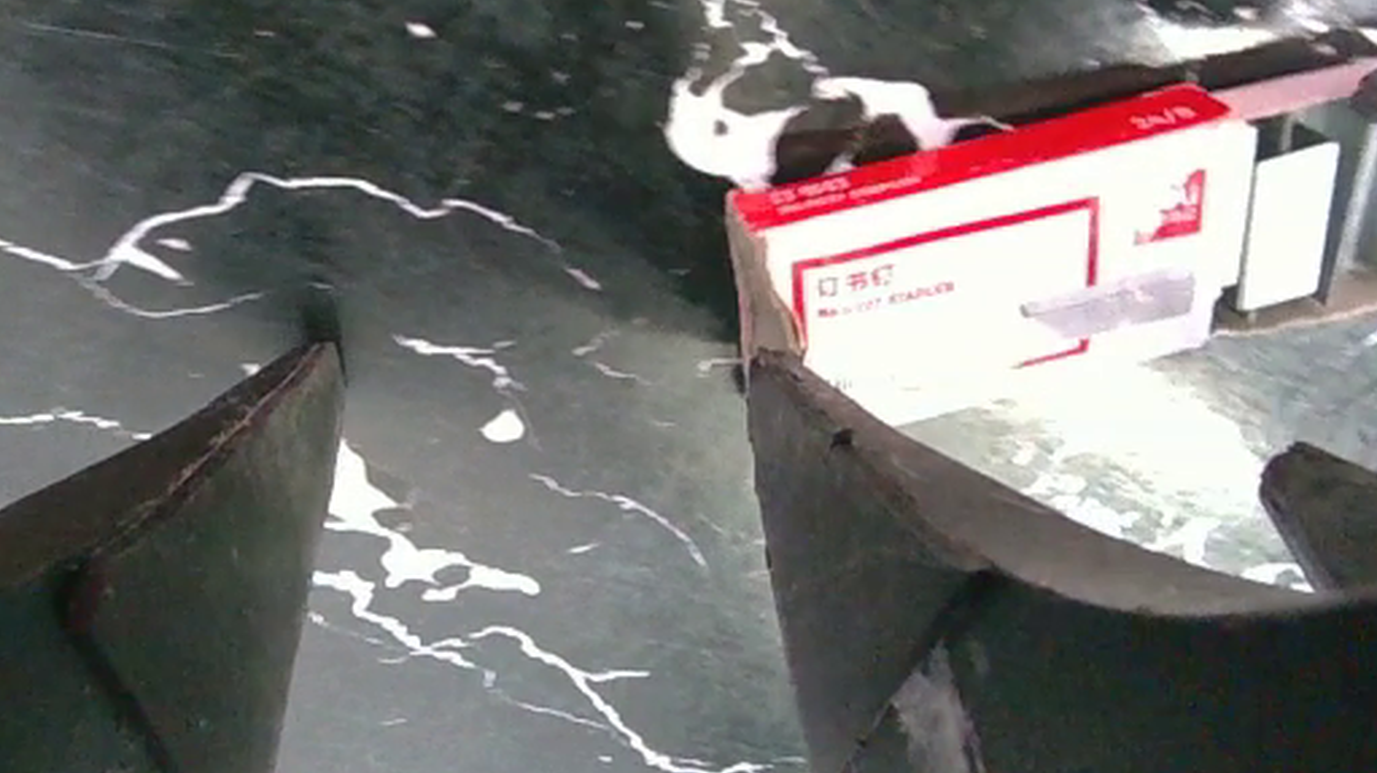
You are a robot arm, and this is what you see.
How long is the box at column 931, row 278, measured along its longest visible side? Measure in cm.
approximately 7.1 cm
Does a 5 cm opening suffice to grasp the box at column 931, row 278 across its width? Answer yes or no.
yes
Along the viewing direction, how far away is the box at column 931, row 278? Measure in cm.
approximately 14.1 cm
